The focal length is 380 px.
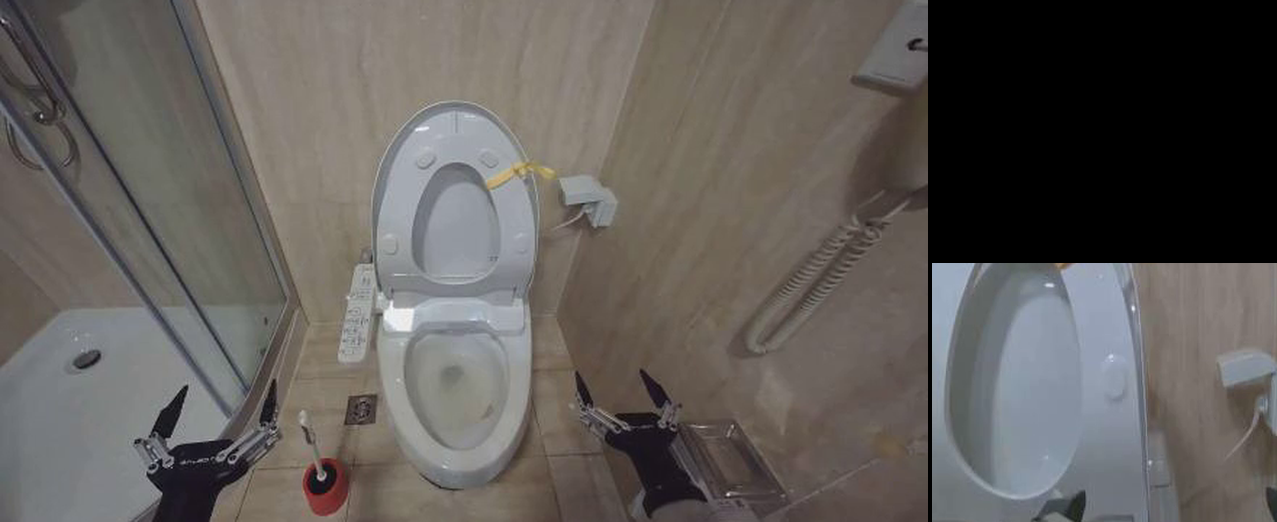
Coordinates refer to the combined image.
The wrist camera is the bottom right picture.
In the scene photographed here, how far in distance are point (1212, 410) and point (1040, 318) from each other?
455mm

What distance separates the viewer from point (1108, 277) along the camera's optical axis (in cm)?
54.2

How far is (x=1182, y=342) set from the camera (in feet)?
2.884

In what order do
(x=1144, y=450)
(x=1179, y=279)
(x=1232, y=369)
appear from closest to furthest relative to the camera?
1. (x=1144, y=450)
2. (x=1232, y=369)
3. (x=1179, y=279)

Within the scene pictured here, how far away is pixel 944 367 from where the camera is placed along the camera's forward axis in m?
0.581

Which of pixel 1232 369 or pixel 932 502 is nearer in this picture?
pixel 932 502

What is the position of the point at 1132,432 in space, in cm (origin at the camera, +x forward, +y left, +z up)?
(52.4, -3.8, -4.2)

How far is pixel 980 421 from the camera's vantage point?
634 millimetres

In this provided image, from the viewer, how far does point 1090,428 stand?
53.4cm

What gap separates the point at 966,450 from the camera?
604 millimetres

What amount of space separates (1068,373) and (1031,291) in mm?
119

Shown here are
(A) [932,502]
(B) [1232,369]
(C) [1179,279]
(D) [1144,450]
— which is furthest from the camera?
(C) [1179,279]

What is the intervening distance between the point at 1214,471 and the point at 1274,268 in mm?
391

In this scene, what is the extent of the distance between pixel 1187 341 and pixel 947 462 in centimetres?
54.1

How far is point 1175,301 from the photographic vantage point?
0.870m

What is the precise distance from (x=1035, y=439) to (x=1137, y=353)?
0.715 feet

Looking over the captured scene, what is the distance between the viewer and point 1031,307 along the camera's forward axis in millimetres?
640

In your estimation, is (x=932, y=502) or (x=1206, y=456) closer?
(x=932, y=502)

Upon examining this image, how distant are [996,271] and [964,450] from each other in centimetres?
21.0

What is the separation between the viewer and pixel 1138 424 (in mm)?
520

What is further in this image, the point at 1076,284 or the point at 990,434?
the point at 990,434

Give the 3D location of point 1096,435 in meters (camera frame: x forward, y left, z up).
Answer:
(0.534, 0.011, -0.045)

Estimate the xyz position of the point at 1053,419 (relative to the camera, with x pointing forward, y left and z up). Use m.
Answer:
(0.637, 0.083, -0.032)
